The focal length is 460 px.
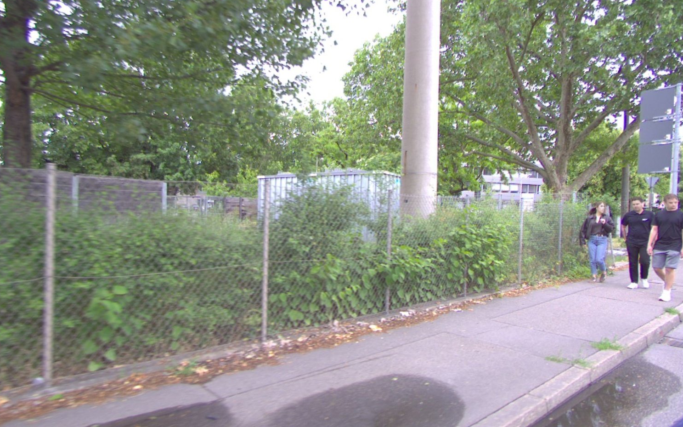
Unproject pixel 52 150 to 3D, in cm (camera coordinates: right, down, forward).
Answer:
(-1834, -385, 2733)

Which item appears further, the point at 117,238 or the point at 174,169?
the point at 174,169

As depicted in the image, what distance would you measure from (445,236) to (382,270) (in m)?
1.53

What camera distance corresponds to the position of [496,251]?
7.95m

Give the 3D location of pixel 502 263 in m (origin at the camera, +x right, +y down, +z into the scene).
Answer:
(2.69, 0.81, 8.02)

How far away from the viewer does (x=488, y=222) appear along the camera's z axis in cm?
747

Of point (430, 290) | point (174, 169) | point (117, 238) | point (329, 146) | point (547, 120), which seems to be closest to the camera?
point (117, 238)

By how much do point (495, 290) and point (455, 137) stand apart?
17.9 m

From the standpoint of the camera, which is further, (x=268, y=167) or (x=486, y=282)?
(x=268, y=167)

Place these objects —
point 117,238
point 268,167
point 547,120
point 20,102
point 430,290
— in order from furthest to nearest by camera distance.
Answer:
1. point 268,167
2. point 547,120
3. point 430,290
4. point 20,102
5. point 117,238

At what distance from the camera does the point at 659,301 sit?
790 cm

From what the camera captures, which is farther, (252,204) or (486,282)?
(486,282)

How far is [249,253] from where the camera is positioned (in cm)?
481

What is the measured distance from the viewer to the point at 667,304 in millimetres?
7564

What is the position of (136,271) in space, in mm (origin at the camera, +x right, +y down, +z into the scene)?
(-1778, 482, 3799)

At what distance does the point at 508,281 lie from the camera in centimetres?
864

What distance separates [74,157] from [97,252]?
33461 millimetres

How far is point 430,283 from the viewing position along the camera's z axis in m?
6.80

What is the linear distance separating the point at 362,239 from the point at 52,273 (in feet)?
12.0

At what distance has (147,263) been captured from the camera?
3862 mm

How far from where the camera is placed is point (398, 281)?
246 inches

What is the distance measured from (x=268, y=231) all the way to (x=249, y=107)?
48.1 inches

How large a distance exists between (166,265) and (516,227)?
6.72m
